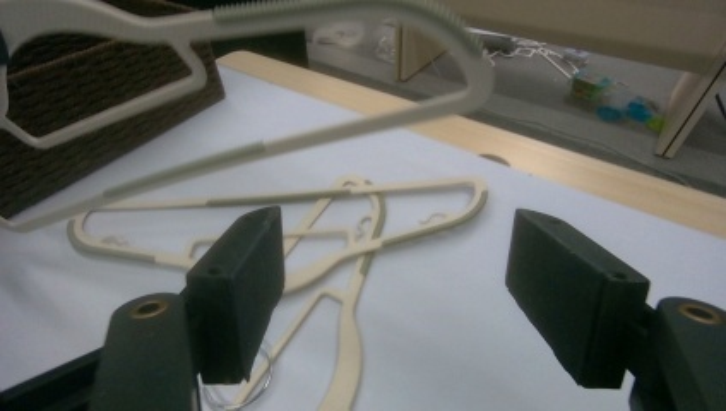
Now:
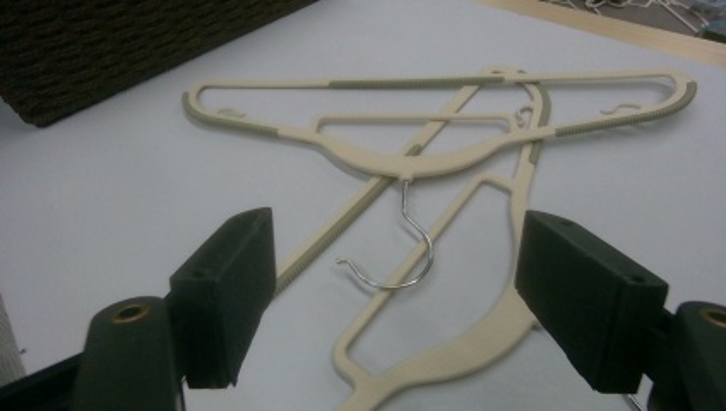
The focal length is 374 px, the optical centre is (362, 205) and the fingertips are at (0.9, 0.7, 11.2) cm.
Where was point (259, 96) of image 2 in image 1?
[142, 220]
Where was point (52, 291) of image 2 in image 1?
out of view
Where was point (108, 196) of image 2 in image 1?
out of view
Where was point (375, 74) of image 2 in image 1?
[248, 190]
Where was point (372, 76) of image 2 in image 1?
[245, 192]
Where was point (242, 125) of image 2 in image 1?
[122, 254]
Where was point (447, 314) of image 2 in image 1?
out of view
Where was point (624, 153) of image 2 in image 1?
[434, 256]
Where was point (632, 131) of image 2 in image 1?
[444, 234]
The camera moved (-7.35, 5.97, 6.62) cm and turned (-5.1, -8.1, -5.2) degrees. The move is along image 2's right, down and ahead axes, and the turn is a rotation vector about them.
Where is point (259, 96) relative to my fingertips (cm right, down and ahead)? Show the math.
In image 1: (142, 220)
Lens distortion: small
Without the rotation = (142, 220) rotated by (5.1, 8.1, 5.2) degrees = (209, 170)
Disparity in y = 170 - 96 = 74 px
Pixels from centre = 170 - 205 = -35 px
Depth = (focal length * move down - pixels from centre * move ahead) / disparity = (374 * 5.97 - (-35) * 6.62) / 74 = (2232.78 - (-231.7)) / 74 = 2464.48 / 74 = 33.3 cm
Right of the camera = (x - centre x) * depth / focal length = (259 - 362) * 33.3 / 374 = -9.2 cm
Down from the camera = (y - centre y) * depth / focal length = (96 - 205) * 33.3 / 374 = -9.7 cm
Offset = (right, down, depth) - fingertips = (-9.2, -9.7, 33.3) - (0.9, 0.7, 11.2) = (-10.1, -10.4, 22.1) cm
Would the fingertips close on that exact spot? no
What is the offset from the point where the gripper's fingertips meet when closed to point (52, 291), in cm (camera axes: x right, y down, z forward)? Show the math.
In image 1: out of view, so can't triangulate
Depth ~ 21.8 cm
Right of the camera ~ -18.3 cm
Down from the camera ~ 5.1 cm
Offset = (right, down, depth) - fingertips = (-18.3, 5.1, 21.8) - (0.9, 0.7, 11.2) = (-19.2, 4.4, 10.6) cm
Would the fingertips close on that exact spot? no
